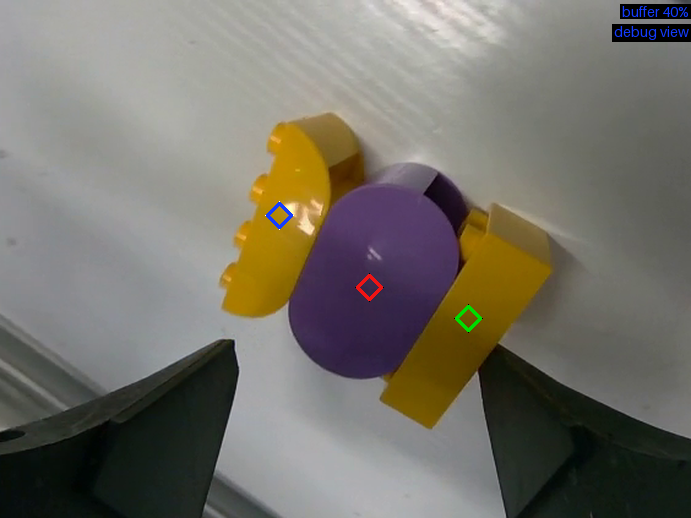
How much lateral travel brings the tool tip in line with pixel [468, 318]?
Close to 3.1 cm to the right.
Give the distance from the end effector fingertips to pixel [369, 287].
Roughly 2.7 cm.
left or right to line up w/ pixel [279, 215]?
Left, as far as I can tell.
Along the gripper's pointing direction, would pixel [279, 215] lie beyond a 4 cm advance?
No
